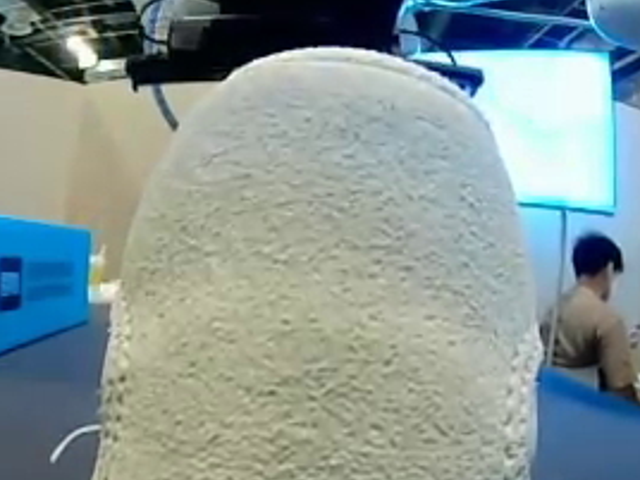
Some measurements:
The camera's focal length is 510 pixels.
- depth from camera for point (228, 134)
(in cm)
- 7.3 centimetres
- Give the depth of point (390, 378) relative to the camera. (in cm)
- 5.9 centimetres
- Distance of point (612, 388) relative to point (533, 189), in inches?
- 30.7 inches
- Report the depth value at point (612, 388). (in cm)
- 149.3 centimetres
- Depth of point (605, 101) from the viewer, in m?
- 1.671 metres
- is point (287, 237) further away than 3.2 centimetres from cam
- Yep
